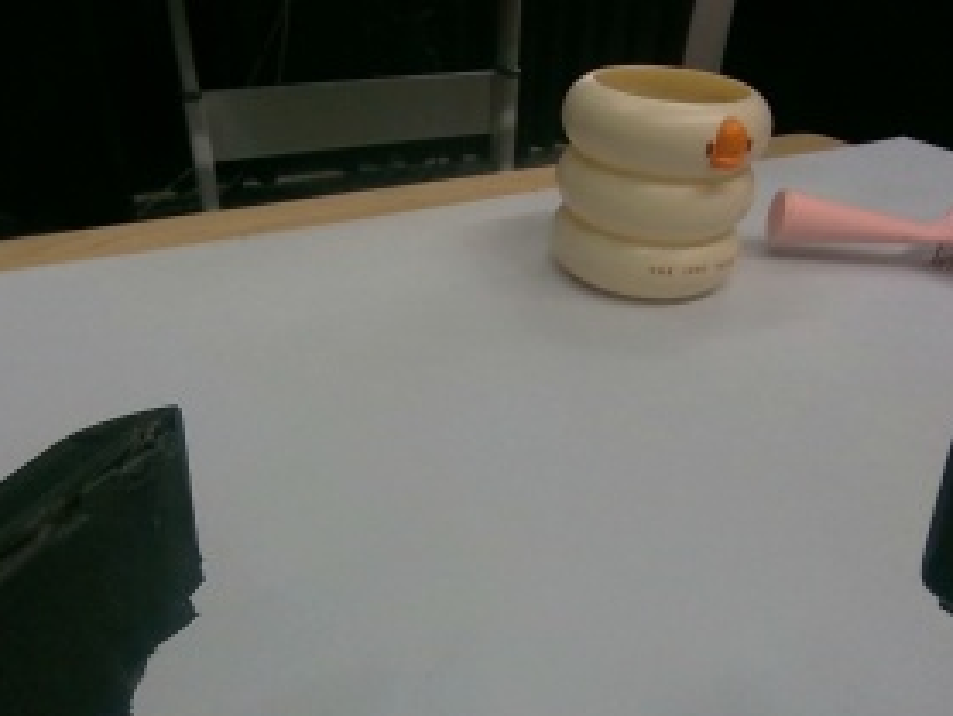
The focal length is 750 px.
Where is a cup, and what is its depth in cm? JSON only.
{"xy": [670, 125], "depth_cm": 33.5}
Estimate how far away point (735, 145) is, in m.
0.339
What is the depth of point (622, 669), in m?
0.209
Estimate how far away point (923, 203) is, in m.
0.538
